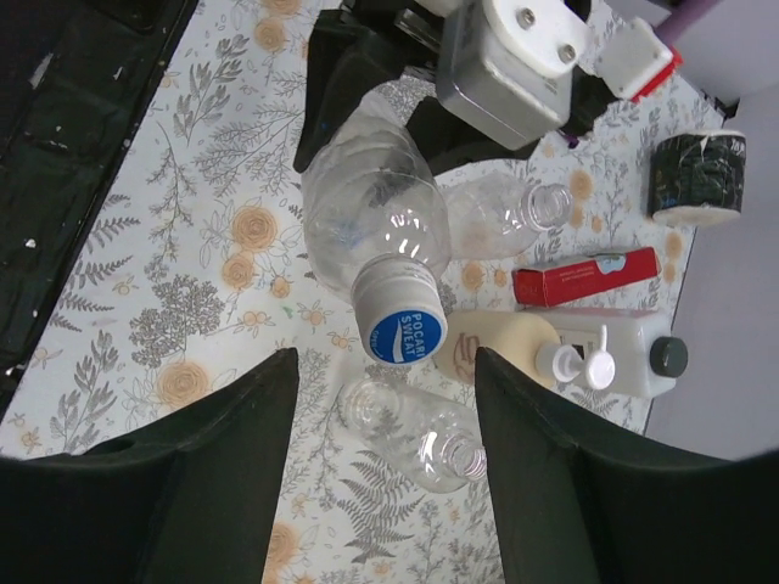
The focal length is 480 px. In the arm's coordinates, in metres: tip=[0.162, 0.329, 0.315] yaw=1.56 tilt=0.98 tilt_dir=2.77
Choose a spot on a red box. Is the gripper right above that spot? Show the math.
Red box: pixel (572, 279)
Spot straight below the gripper: (368, 355)
Offset right in the picture: about 0.358 m
Offset up in the picture: about 0.047 m
Picture right, in the arm's axes = (cos(yaw), sin(yaw)) = (cos(1.56), sin(1.56)) = (0.011, 1.000)
Picture up, in the arm's axes = (-sin(yaw), cos(yaw)) = (-1.000, 0.011)
Move = offset right * picture right + offset up * picture up = 0.358 * (0.011, 1.000) + 0.047 * (-1.000, 0.011) = (-0.043, 0.359) m
New position = tip + move = (0.162, 0.329) + (-0.043, 0.359) = (0.119, 0.688) m
Distance to move = sqrt((-0.043)^2 + 0.359^2) = 0.362 m
Lined up (within 0.02 m)? 0.362 >= 0.02, so no
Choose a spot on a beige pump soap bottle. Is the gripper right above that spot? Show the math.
Beige pump soap bottle: pixel (520, 337)
Spot straight below the gripper: (368, 355)
Offset right in the picture: about 0.218 m
Offset up in the picture: about -0.010 m, ignoring height (the point only appears above the landing spot because of the viewpoint)
Picture right, in the arm's axes = (cos(yaw), sin(yaw)) = (cos(1.56), sin(1.56)) = (0.011, 1.000)
Picture up, in the arm's axes = (-sin(yaw), cos(yaw)) = (-1.000, 0.011)
Move = offset right * picture right + offset up * picture up = 0.218 * (0.011, 1.000) + (-0.010) * (-1.000, 0.011) = (0.012, 0.218) m
New position = tip + move = (0.162, 0.329) + (0.012, 0.218) = (0.174, 0.547) m
Distance to move = sqrt(0.012^2 + 0.218^2) = 0.218 m
Lined up (within 0.02 m)? 0.218 >= 0.02, so no
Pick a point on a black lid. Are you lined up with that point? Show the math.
Black lid: pixel (670, 349)
Spot straight below the gripper: (368, 355)
Offset right in the picture: about 0.331 m
Offset up in the picture: about -0.019 m
Picture right, in the arm's axes = (cos(yaw), sin(yaw)) = (cos(1.56), sin(1.56)) = (0.011, 1.000)
Picture up, in the arm's axes = (-sin(yaw), cos(yaw)) = (-1.000, 0.011)
Move = offset right * picture right + offset up * picture up = 0.331 * (0.011, 1.000) + (-0.019) * (-1.000, 0.011) = (0.023, 0.331) m
New position = tip + move = (0.162, 0.329) + (0.023, 0.331) = (0.185, 0.660) m
Distance to move = sqrt(0.023^2 + 0.331^2) = 0.332 m
Lined up (within 0.02 m)? 0.332 >= 0.02, so no
